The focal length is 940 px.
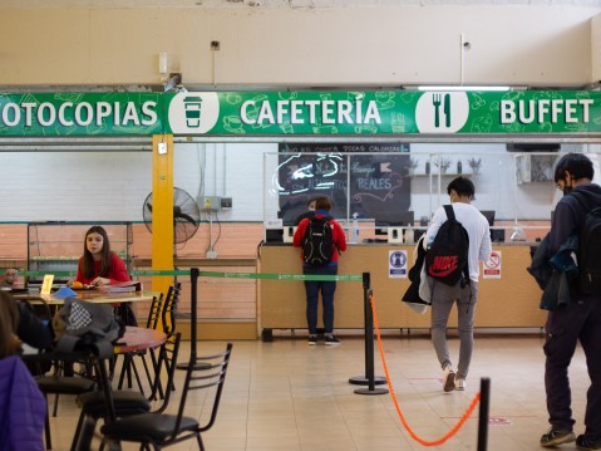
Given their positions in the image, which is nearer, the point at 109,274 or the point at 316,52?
the point at 109,274

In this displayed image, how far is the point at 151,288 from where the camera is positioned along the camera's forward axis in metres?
11.6

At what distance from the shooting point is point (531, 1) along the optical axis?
1147 cm

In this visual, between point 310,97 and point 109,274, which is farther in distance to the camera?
point 310,97

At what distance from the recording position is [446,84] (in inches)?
444

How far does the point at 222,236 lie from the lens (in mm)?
13257

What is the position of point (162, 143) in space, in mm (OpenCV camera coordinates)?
(-1565, -925, 10643)

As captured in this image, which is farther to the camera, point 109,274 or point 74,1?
point 74,1

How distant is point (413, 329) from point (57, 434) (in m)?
6.33

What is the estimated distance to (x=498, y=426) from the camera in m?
5.96

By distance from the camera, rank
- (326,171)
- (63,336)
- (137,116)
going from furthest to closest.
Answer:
1. (326,171)
2. (137,116)
3. (63,336)

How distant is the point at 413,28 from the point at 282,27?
5.10 ft

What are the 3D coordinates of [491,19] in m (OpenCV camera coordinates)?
(2.28, -2.46, 11.31)

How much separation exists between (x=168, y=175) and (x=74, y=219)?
312 centimetres

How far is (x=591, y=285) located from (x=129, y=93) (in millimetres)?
6805

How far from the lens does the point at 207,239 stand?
13.2m

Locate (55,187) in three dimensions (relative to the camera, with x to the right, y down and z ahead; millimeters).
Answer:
(-3470, -534, 13274)

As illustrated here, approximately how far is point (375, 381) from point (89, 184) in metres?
7.12

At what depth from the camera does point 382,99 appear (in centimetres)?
1076

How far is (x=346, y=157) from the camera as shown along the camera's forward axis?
1292cm

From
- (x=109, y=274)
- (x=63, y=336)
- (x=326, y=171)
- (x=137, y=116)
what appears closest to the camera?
(x=63, y=336)

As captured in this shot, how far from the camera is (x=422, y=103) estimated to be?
1078cm

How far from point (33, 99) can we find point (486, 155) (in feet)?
18.9
